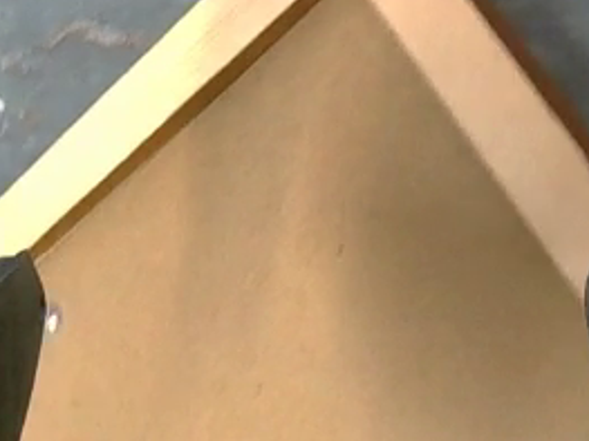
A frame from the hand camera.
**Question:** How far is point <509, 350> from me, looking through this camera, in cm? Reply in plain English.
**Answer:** Maybe 18.3 cm.

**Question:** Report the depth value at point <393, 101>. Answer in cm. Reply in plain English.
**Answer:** Its depth is about 19.2 cm.

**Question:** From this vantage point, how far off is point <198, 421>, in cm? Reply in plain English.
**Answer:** I'd say 21.9 cm.

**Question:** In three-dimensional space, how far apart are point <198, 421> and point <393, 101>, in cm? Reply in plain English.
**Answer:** About 8.4 cm apart.

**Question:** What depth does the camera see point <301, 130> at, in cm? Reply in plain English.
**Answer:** The camera is 20.2 cm from point <301, 130>.

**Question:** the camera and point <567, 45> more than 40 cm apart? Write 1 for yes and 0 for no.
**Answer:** 0

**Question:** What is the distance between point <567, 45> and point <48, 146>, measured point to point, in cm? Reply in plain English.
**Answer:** It's about 13.2 cm.

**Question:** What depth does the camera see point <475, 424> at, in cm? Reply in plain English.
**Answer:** Roughly 18.7 cm from the viewpoint.

